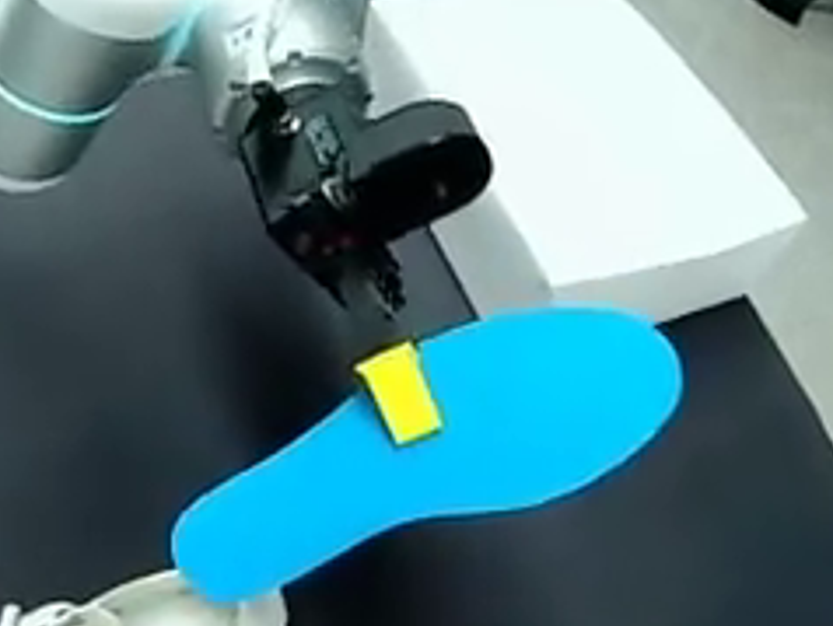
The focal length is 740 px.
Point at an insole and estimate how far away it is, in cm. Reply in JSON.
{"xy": [554, 396], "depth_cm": 31.7}
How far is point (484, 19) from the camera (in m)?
0.650
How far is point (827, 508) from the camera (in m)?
0.623
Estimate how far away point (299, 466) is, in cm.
34.3
